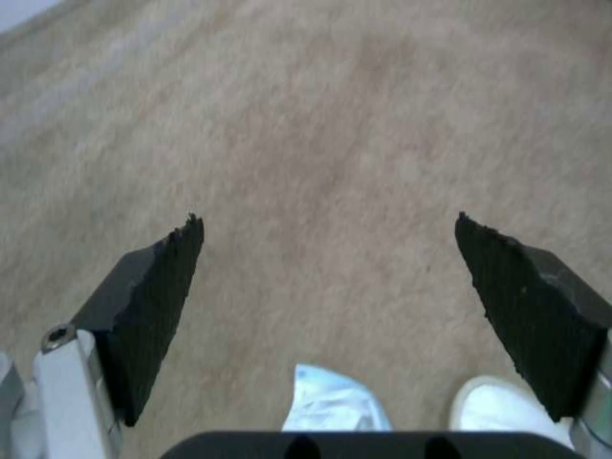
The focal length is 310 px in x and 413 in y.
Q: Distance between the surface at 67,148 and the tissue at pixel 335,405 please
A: They're about 20.0 inches apart.
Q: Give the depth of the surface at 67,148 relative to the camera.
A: About 19.7 inches from the camera.
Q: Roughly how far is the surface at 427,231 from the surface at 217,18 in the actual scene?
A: The distance is about 23.0 inches.
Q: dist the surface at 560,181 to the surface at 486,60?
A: Close to 9.9 inches.
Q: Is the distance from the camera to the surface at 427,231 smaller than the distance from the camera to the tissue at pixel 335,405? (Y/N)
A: N.
